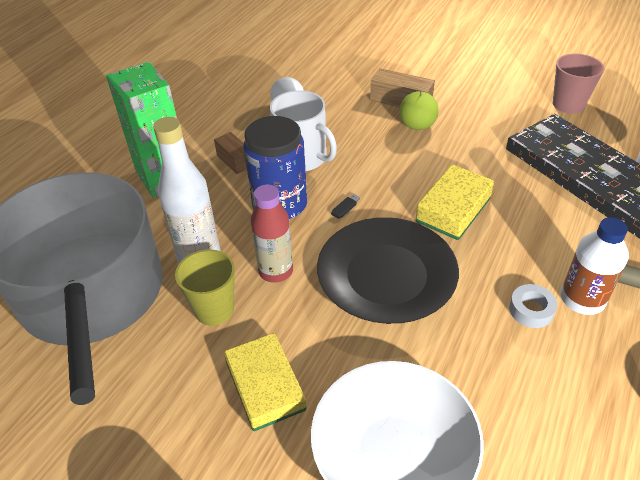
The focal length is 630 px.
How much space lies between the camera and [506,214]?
36.37 inches

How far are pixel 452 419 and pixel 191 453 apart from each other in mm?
285

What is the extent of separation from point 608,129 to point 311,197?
520 mm

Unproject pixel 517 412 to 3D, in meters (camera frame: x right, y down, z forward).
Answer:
(0.221, 0.193, 0.705)

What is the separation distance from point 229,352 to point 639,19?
3.700 ft

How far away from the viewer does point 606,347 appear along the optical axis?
2.495ft

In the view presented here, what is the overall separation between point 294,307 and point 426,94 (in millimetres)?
449

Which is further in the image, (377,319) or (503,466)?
(377,319)

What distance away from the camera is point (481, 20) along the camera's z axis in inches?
52.35

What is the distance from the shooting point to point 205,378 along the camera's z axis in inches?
29.41

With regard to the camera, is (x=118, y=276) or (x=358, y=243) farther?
(x=358, y=243)

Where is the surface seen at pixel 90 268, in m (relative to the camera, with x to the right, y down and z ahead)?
(-0.316, 0.039, 0.869)

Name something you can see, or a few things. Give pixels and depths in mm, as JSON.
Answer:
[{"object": "block", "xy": [397, 86], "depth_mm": 1091}, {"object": "USB stick", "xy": [345, 206], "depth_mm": 934}]

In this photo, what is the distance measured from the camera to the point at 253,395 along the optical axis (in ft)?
2.301

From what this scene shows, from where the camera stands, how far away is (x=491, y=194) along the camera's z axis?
0.955m

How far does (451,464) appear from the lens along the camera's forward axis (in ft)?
2.147

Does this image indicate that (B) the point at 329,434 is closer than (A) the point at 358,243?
Yes

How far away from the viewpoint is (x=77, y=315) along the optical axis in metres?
0.660
